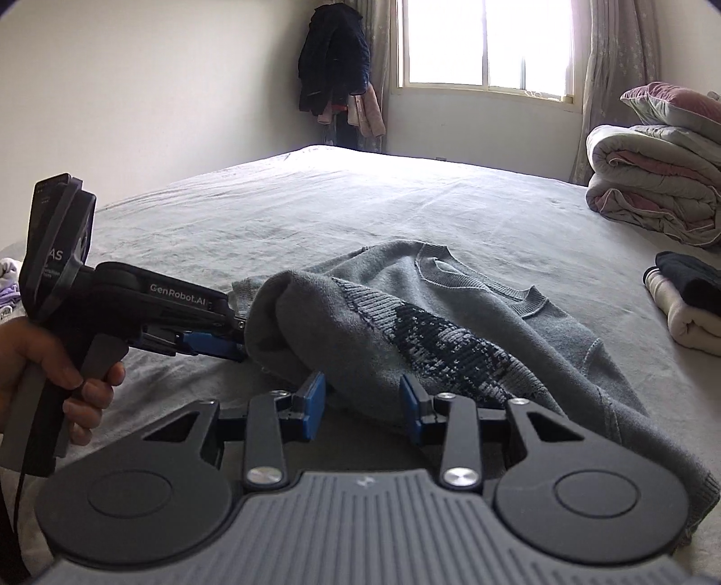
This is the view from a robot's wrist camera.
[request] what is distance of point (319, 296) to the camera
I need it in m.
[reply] 0.17
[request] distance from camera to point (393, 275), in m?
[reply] 0.38
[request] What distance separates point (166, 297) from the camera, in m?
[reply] 0.16
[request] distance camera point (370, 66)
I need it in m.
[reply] 2.19
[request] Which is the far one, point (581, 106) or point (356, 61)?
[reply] point (356, 61)
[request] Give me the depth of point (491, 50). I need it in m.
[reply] 1.89
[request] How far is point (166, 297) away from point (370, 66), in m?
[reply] 2.73
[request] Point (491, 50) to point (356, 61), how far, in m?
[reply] 1.05
